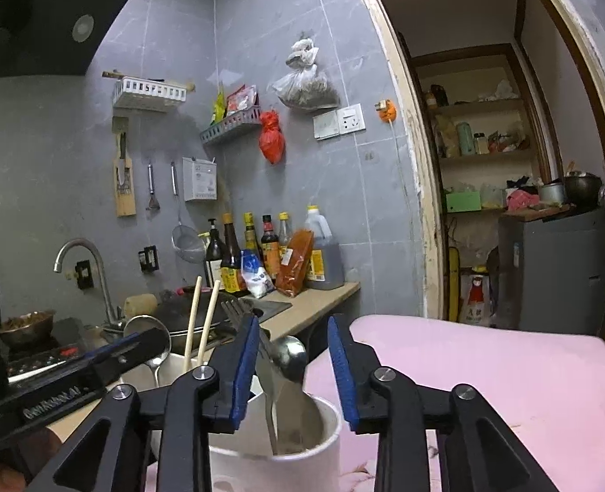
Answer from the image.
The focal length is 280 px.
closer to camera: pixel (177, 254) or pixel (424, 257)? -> Pixel (424, 257)
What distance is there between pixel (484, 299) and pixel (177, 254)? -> 164.6 centimetres
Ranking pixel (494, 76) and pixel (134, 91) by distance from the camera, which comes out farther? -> Pixel (494, 76)
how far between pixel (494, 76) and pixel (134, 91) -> 221.7 centimetres
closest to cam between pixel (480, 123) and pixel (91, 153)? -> Pixel (91, 153)
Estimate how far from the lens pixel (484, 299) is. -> 137.8 centimetres
